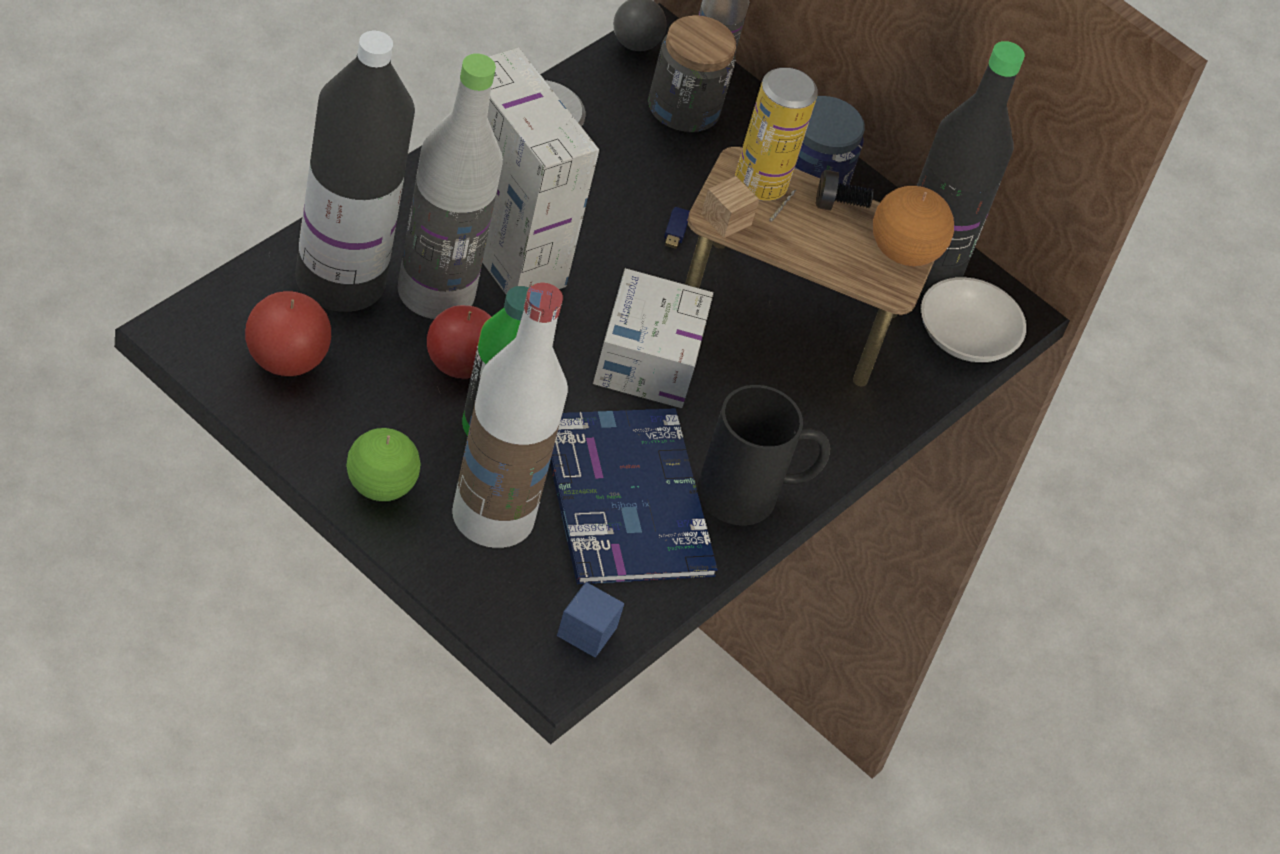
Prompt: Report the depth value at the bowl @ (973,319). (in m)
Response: around 2.84 m

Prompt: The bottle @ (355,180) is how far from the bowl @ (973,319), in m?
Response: around 0.67 m

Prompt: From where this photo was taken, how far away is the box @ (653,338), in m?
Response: around 2.66 m

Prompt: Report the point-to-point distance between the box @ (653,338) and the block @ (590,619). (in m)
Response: around 0.32 m

